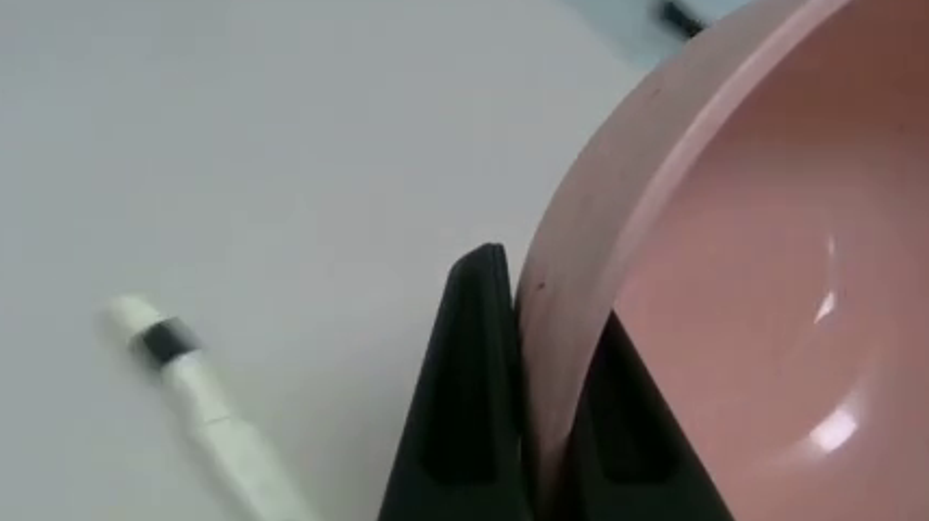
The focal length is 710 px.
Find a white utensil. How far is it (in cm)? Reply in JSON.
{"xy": [222, 437], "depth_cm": 38.1}
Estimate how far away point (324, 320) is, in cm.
45.4
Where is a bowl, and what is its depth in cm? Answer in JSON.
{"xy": [867, 307], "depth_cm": 15.6}
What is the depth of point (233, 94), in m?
0.556
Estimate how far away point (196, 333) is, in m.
0.425
